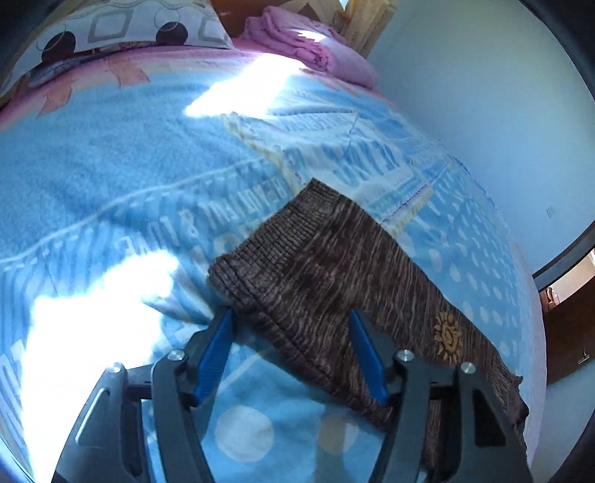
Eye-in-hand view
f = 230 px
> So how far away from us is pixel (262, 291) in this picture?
11.3 cm
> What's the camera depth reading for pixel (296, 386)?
9.6 cm
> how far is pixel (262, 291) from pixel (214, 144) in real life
12.6 cm
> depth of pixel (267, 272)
12.2 cm
